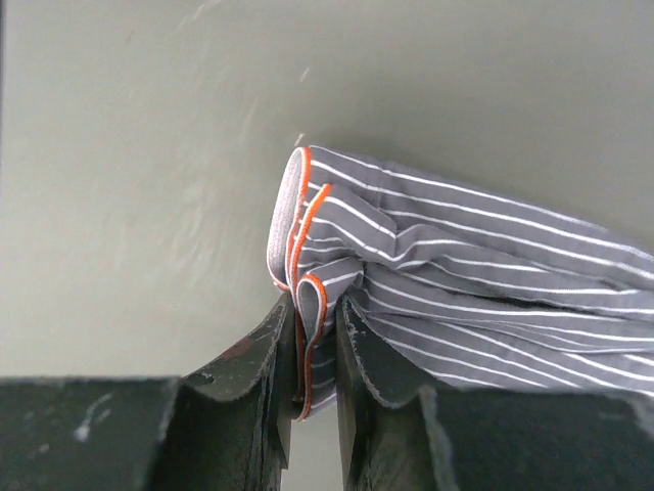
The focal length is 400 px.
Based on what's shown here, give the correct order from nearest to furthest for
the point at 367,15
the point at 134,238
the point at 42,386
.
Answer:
the point at 42,386 < the point at 367,15 < the point at 134,238

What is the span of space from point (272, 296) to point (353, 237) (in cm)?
4.2

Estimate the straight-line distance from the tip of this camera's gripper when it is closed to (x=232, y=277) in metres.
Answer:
0.03

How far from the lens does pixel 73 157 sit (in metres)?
0.14

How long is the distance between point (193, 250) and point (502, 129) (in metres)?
0.12

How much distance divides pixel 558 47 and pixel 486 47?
2.4 cm

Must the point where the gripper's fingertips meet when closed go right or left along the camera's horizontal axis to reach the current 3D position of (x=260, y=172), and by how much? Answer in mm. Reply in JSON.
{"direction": "left", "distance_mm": 20}

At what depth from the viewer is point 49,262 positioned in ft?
0.49

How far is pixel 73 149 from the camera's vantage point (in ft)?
0.45

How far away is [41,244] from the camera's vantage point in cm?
14.7

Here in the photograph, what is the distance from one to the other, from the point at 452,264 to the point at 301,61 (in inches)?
3.40

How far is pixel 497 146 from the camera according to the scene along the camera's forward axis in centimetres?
14.0

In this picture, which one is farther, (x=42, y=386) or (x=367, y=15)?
(x=367, y=15)

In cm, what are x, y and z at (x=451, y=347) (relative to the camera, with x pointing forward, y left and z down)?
(15.4, -4.8, 3.8)

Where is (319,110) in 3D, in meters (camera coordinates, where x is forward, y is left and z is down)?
(0.135, 0.003, -0.047)

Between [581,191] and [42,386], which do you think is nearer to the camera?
[42,386]

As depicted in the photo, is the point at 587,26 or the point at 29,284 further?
the point at 29,284

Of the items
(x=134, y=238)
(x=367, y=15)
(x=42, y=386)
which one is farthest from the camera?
(x=134, y=238)

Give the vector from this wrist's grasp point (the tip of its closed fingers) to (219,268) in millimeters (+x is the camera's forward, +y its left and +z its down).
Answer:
(2, 37, -13)

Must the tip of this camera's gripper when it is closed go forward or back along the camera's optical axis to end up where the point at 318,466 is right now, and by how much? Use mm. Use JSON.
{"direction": "forward", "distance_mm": 30}

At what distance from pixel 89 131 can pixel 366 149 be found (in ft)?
0.31

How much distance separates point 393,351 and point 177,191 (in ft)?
0.31

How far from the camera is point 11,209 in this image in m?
0.14

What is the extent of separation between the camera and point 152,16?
12.6 centimetres

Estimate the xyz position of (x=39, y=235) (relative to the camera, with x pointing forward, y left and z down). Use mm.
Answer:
(146, 106, -5)

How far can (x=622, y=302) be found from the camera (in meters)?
0.15

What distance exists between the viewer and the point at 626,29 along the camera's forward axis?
12.9cm
